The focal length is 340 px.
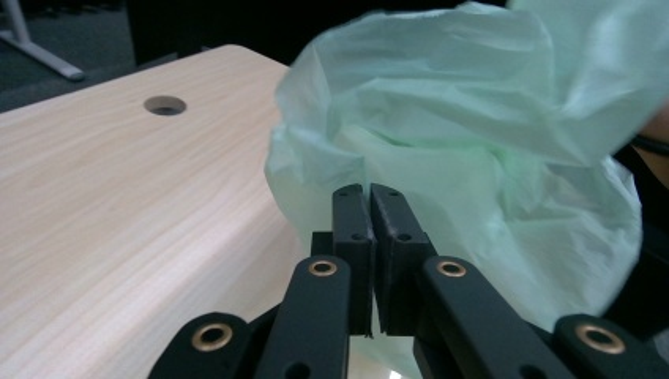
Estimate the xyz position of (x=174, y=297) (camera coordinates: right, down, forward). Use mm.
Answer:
(-120, 82, 256)

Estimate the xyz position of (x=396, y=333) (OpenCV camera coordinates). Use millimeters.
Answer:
(16, 36, 84)

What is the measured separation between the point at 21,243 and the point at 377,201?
296mm

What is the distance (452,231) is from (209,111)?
38.6cm

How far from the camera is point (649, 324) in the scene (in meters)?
0.450

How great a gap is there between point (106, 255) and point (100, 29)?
7.558 ft

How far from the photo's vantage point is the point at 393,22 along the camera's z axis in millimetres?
129

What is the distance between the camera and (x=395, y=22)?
0.129 metres

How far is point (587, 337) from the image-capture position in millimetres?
56

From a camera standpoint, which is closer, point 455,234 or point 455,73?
point 455,73

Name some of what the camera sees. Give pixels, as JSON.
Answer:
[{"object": "green bag", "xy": [489, 135]}]

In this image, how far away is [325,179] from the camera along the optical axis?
14.0 cm

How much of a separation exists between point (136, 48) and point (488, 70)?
166.5 centimetres

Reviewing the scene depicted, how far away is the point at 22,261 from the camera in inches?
9.74

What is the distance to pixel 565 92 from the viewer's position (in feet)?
0.460

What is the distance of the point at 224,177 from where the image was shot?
0.366 metres

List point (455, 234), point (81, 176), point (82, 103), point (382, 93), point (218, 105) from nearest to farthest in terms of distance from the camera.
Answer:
point (382, 93)
point (455, 234)
point (81, 176)
point (82, 103)
point (218, 105)

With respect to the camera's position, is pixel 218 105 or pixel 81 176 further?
pixel 218 105
